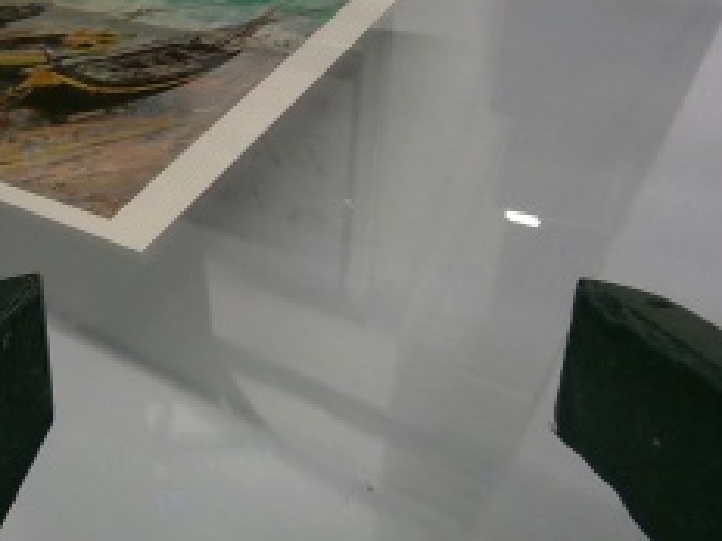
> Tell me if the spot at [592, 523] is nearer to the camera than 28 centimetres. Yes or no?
yes
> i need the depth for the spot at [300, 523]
14.4 centimetres
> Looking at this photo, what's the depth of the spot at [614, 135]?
18.8 centimetres
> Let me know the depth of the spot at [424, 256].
17.7 centimetres
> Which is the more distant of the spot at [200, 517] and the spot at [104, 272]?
the spot at [104, 272]
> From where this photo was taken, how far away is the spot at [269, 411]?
15.9 centimetres
